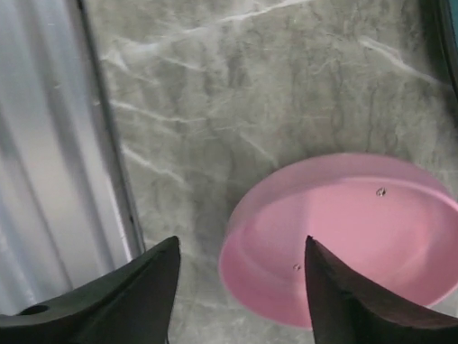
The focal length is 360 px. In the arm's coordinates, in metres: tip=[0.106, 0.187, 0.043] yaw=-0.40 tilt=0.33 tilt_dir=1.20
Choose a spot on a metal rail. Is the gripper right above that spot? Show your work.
Metal rail: at (39, 150)
Going straight down, the gripper lands at: (240, 239)
Gap right in the picture: about -0.094 m
Gap up in the picture: about 0.030 m
Picture right, in the arm's axes = (cos(yaw), sin(yaw)) = (cos(-0.40), sin(-0.40)) = (0.921, -0.389)
Picture up, in the arm's axes = (-sin(yaw), cos(yaw)) = (0.389, 0.921)
Move = gap right * picture right + gap up * picture up = -0.094 * (0.921, -0.389) + 0.030 * (0.389, 0.921) = (-0.075, 0.064) m
Goal = tip + move = (0.106, 0.187) + (-0.075, 0.064) = (0.031, 0.251) m
Length of the move = sqrt((-0.075)^2 + 0.064^2) = 0.099 m
Lined up (within 0.02 m)? 0.099 >= 0.02, so no
